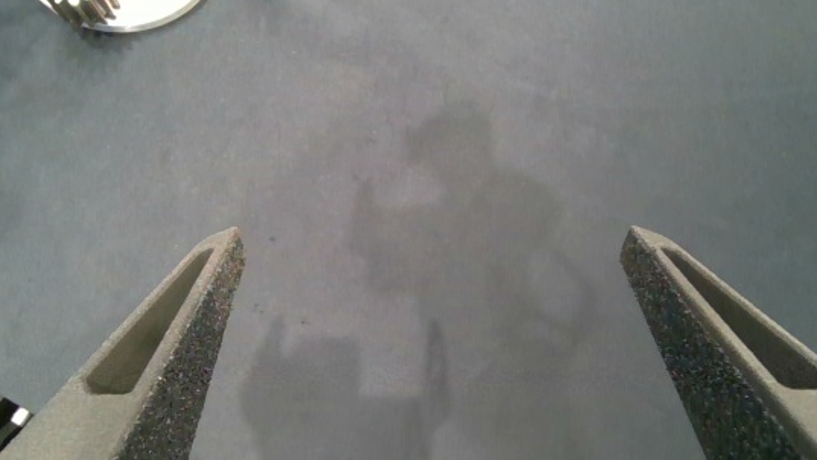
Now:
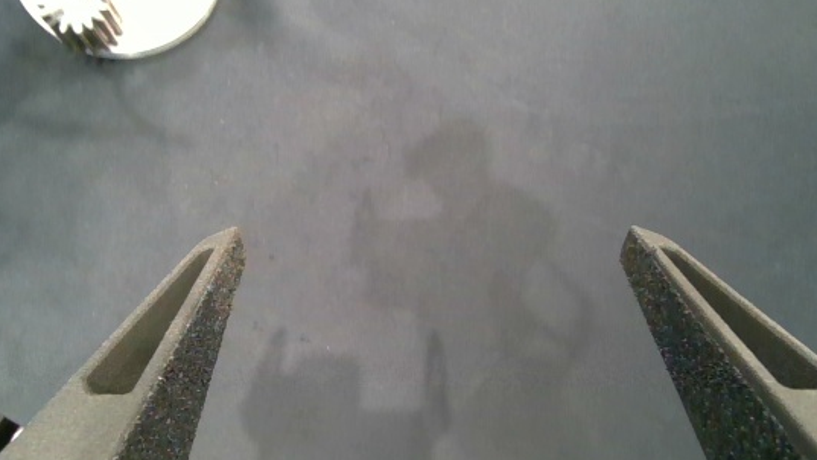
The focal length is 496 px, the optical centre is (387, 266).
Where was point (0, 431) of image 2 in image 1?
[0, 411]
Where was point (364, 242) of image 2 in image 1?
[366, 225]
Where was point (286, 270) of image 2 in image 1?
[287, 252]
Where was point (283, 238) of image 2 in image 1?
[284, 219]
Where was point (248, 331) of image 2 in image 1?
[248, 313]
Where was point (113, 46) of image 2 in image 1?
[110, 19]
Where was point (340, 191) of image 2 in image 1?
[342, 172]
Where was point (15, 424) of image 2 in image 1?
[15, 404]
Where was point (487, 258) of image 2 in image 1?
[491, 242]
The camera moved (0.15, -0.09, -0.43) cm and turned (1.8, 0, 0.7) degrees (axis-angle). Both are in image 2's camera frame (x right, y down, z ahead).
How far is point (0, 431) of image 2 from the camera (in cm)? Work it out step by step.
In image 1: (0, 411)
Lens distortion: small
With the camera's turn undone = (0, 411) rotated by (-1.8, 0, -0.7) degrees = (-2, 433)
Disparity in x = -2 − 0 = -2 px, too small to triangulate
Depth by eye ≈ 30.2 cm
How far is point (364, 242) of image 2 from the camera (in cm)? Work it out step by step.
In image 1: (366, 225)
Lens distortion: small
With the camera's turn undone = (366, 225) rotated by (-1.8, 0, -0.7) degrees = (366, 241)
Disparity in x = 366 − 364 = 2 px, too small to triangulate
Depth by eye ≈ 34.1 cm
